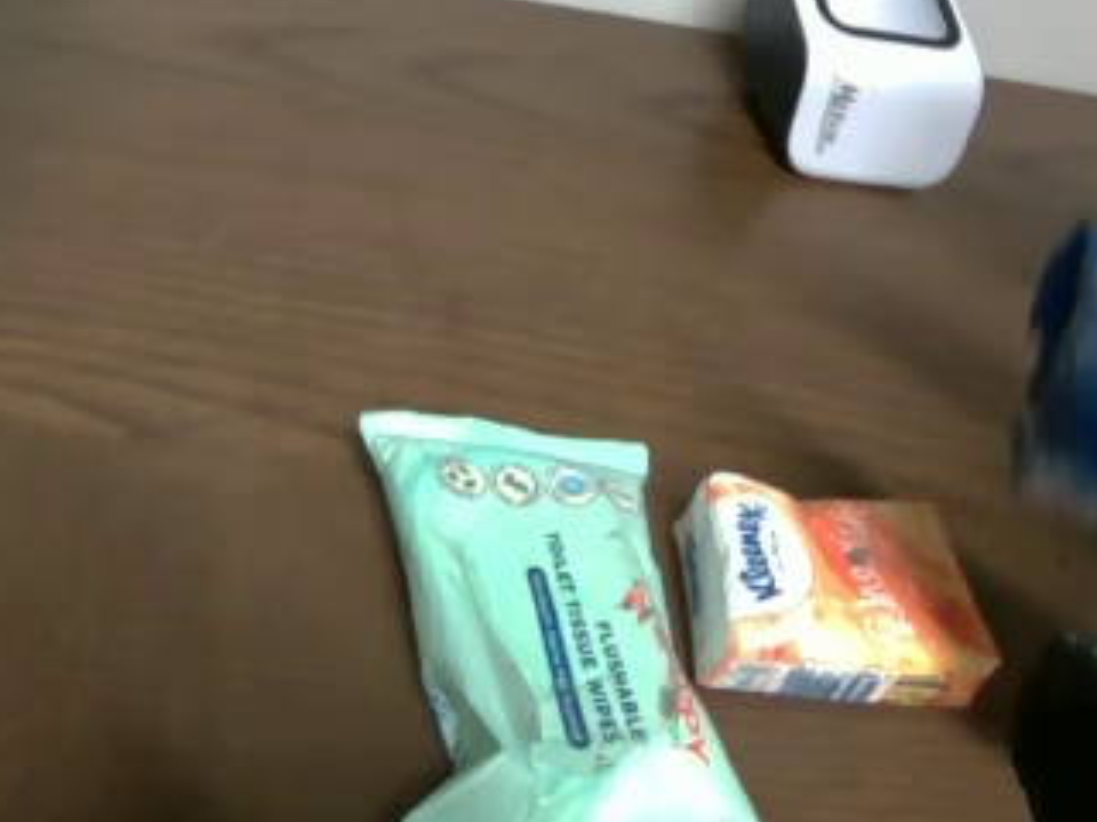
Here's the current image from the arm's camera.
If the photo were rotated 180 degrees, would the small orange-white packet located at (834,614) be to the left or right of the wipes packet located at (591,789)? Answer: Left.
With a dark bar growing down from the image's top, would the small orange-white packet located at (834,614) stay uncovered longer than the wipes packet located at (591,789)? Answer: No.
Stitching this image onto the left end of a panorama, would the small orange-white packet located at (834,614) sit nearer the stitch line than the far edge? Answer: Yes.
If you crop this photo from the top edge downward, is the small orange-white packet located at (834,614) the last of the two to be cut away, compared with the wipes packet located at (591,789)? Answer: No.
